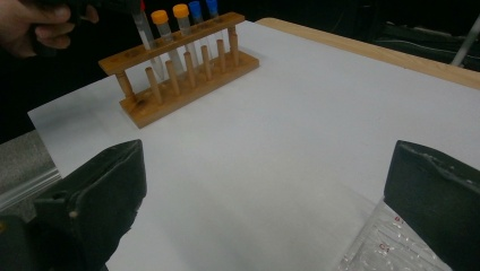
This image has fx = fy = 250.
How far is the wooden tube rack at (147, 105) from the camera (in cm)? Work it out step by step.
Real size: about 20.7 cm
Edges: (123, 92), (237, 36)
Apparent size = sqrt((237 - 123)^2 + (92 - 36)^2) = 127 px
Distance = focal length * real size / apparent size = 250 * 20.7 / 127 = 40.7 cm
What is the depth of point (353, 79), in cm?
40.1
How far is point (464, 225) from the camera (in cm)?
6.2
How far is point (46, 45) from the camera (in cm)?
31.0
